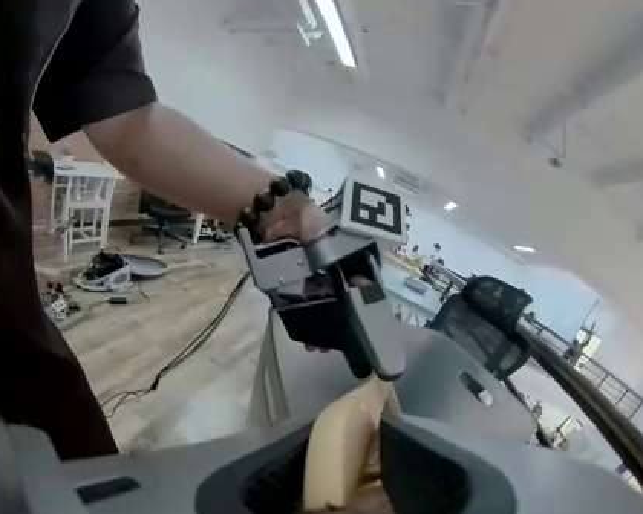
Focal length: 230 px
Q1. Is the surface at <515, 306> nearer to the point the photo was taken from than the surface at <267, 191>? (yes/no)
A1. no

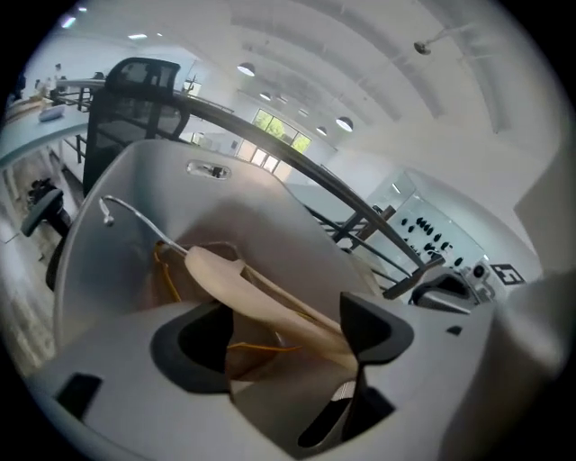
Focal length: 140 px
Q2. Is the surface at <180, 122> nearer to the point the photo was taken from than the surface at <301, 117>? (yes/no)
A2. yes

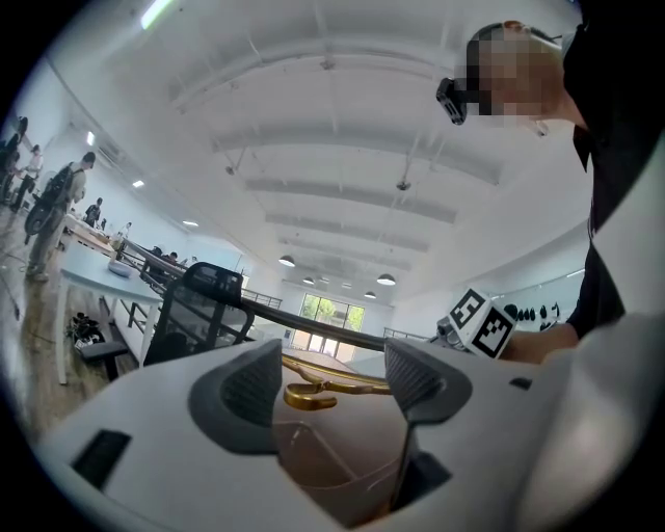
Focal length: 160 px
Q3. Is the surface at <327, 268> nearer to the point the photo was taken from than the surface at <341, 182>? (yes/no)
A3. no

